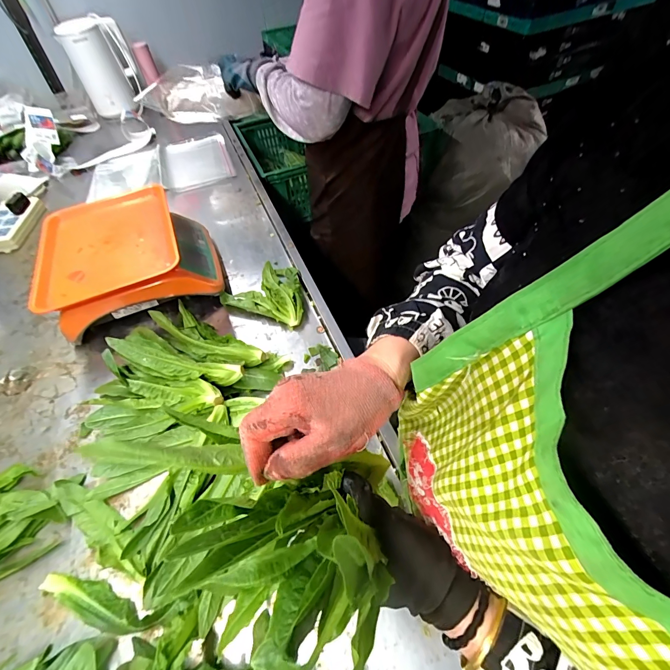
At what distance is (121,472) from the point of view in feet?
1.538

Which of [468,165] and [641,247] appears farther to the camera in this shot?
[468,165]

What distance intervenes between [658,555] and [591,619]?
0.041 meters

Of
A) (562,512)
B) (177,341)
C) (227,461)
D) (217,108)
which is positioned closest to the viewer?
(562,512)

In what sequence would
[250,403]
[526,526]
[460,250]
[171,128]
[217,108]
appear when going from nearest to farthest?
[526,526]
[460,250]
[250,403]
[217,108]
[171,128]

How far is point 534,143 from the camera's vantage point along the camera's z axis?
107.4cm

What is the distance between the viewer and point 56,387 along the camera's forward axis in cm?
57.2

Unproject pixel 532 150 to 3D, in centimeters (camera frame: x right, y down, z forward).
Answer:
(62.9, -58.7, 108.2)

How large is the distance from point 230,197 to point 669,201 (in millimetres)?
891

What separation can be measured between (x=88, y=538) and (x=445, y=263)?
1.823 feet

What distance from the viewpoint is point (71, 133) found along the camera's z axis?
109.4 centimetres

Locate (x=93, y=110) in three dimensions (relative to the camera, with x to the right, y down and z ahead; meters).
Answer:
(-0.803, -0.747, 1.134)

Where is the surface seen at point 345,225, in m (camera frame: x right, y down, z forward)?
(0.024, -0.261, 0.814)

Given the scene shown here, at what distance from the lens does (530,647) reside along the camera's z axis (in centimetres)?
23.5

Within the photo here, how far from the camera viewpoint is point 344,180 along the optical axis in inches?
28.82

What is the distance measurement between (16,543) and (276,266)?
0.571 meters

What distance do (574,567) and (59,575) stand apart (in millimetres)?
548

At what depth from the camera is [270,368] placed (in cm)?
56.4

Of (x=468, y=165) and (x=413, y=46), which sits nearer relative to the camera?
(x=413, y=46)

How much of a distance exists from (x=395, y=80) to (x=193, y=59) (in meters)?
1.356

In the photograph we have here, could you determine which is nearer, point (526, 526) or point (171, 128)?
point (526, 526)

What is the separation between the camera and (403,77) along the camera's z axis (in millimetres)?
585

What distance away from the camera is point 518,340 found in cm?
20.2
